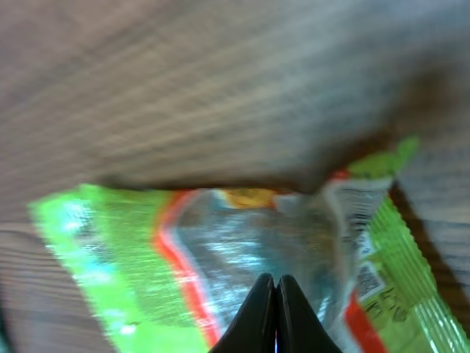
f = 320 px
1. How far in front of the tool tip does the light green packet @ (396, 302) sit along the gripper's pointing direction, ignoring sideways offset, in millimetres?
The light green packet @ (396, 302) is 22 millimetres ahead.
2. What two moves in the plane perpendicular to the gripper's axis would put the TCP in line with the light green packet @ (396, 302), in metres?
The in-plane displacement from the gripper axis to the light green packet @ (396, 302) amounts to 0.049 metres right and 0.027 metres down.
